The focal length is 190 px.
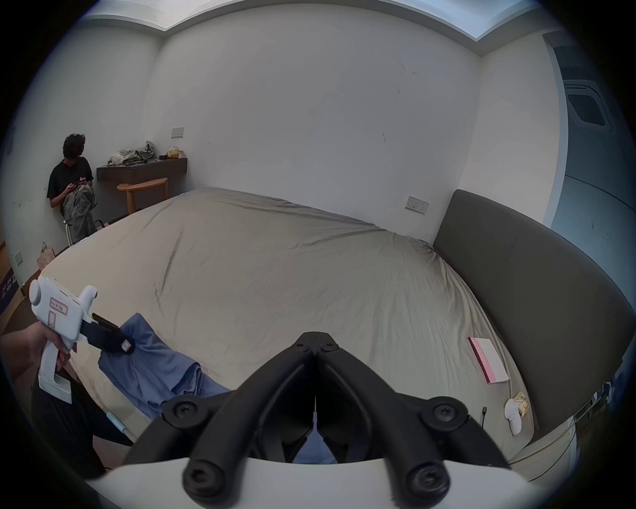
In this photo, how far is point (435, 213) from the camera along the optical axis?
126.9cm

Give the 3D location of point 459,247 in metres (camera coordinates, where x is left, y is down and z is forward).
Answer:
(-0.907, -0.048, 0.990)

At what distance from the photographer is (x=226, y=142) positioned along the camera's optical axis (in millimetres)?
1225

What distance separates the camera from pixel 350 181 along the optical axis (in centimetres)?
127.4

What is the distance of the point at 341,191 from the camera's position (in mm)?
1315

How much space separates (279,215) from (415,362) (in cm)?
99.2

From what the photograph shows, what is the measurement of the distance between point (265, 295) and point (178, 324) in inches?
10.16

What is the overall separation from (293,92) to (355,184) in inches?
33.15

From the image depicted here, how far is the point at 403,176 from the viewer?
1.194 meters

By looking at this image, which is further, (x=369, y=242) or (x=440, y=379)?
(x=369, y=242)

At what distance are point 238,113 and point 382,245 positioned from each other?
1.442 meters

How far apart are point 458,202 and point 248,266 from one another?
1.383m

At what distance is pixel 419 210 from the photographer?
128.5 cm

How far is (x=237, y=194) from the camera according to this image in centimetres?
131.4

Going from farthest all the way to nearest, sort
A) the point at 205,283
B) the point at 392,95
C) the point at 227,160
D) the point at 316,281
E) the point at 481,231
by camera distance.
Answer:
the point at 227,160, the point at 392,95, the point at 481,231, the point at 316,281, the point at 205,283

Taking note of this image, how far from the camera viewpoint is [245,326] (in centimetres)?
41.6

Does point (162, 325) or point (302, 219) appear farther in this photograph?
point (302, 219)

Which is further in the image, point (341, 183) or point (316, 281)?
point (341, 183)

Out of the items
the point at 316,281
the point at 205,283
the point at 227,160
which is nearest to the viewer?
the point at 205,283

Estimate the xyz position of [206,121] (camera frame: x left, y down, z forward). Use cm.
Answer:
(94.2, -112.5, 114.3)

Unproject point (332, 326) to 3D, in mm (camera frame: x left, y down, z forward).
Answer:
(-38, 193, 480)

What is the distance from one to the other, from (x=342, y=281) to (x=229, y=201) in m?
0.937

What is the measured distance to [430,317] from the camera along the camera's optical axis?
586 millimetres
